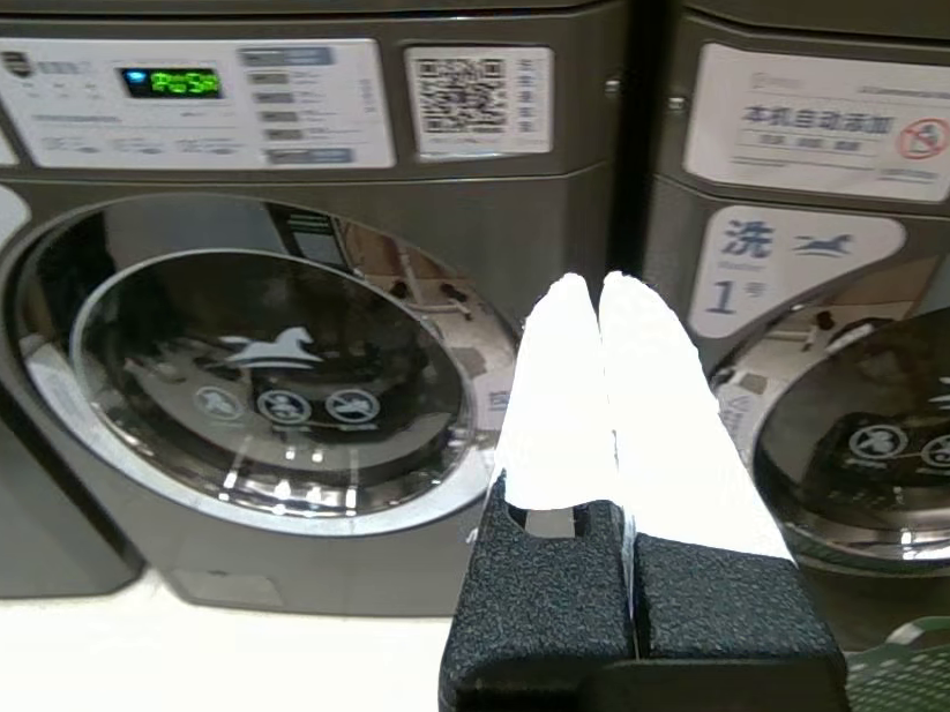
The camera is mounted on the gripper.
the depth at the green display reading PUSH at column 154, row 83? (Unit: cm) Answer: The green display reading PUSH at column 154, row 83 lies at roughly 53.8 cm from the camera.
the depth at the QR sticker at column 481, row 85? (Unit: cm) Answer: The QR sticker at column 481, row 85 lies at roughly 55.0 cm from the camera.
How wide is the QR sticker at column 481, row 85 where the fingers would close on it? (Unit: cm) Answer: Edge to edge, the QR sticker at column 481, row 85 spans 10.0 cm.
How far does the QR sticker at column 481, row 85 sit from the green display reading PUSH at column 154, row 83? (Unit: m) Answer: The estimated distance from the QR sticker at column 481, row 85 to the green display reading PUSH at column 154, row 83 is 0.236 m.
